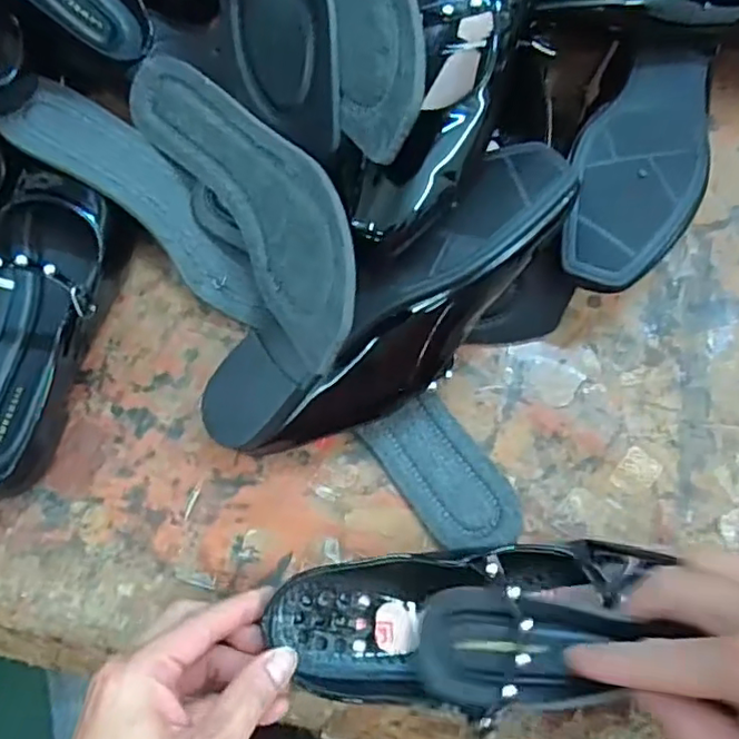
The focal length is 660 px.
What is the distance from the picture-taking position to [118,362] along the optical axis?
418 mm

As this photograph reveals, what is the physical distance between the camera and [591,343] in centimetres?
41.8

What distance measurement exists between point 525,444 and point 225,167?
9.65 inches

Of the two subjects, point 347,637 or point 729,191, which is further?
point 729,191

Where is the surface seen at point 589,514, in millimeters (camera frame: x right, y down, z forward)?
(128, 85, 388)

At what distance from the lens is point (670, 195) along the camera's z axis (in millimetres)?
379

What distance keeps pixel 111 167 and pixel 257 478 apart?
213mm

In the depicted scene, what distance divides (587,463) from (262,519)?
195 millimetres

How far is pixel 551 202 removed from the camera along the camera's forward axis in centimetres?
34.4

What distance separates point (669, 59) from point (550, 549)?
1.047 feet

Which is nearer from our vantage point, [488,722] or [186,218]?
[488,722]

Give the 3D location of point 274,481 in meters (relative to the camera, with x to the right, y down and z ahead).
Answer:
(-0.057, 0.067, 0.398)

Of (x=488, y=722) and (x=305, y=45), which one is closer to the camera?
(x=488, y=722)

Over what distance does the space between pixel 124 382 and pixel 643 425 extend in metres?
0.320

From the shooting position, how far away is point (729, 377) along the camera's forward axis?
40.5cm

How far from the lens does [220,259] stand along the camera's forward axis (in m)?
0.419

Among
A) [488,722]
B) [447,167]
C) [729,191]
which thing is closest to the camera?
[488,722]

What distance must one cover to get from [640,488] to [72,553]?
13.09 inches

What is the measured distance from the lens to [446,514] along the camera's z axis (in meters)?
0.381

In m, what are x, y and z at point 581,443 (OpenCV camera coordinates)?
(0.127, 0.044, 0.397)

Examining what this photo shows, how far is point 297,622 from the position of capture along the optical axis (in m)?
0.361

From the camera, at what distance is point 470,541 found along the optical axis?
0.375m

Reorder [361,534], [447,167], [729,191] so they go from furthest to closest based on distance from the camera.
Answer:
[729,191] → [361,534] → [447,167]
